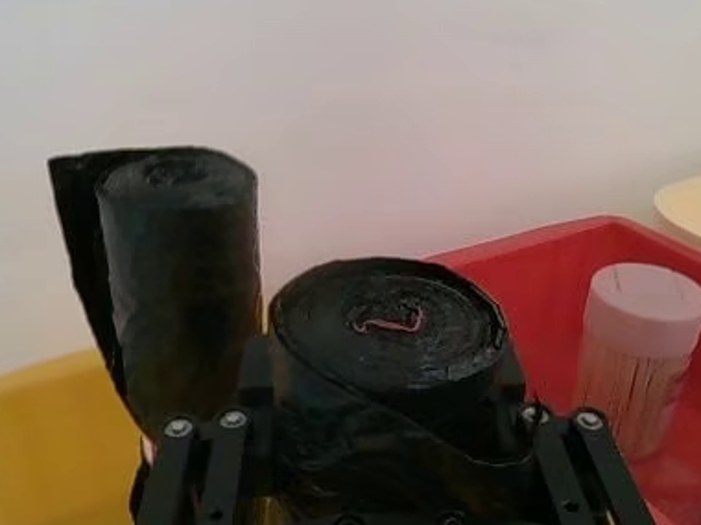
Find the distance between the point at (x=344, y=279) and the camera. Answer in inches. Depth: 6.5 inches.
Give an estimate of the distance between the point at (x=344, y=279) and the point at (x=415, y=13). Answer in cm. They're about 28.9 centimeters apart.
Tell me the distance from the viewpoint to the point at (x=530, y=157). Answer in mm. Maybe 497 millimeters.
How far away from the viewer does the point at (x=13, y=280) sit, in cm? Close to 37.1 centimeters.
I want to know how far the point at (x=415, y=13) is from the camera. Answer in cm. Roughly 41.3 centimeters from the viewpoint.
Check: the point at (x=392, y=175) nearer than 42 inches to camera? Yep
